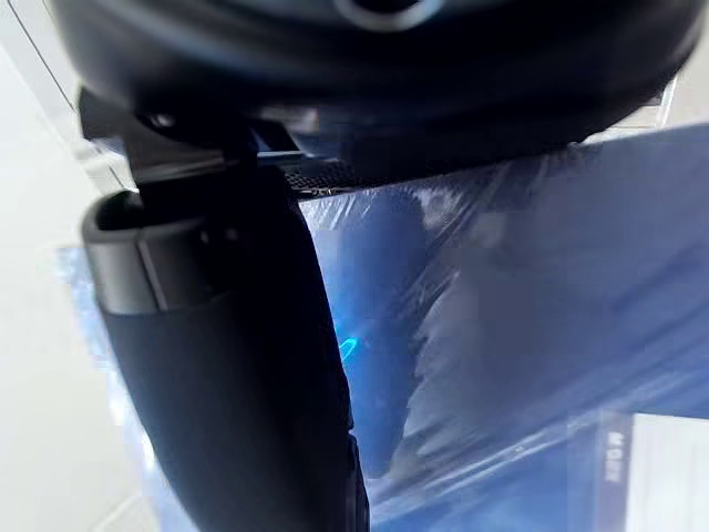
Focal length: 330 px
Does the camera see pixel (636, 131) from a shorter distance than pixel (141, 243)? no
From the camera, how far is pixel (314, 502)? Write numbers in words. seven centimetres
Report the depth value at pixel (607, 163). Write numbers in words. eighteen centimetres
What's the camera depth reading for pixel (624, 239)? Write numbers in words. nineteen centimetres
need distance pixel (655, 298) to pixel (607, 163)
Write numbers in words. eight centimetres
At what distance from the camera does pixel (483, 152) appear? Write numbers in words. ten centimetres
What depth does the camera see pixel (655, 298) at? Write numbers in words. nineteen centimetres
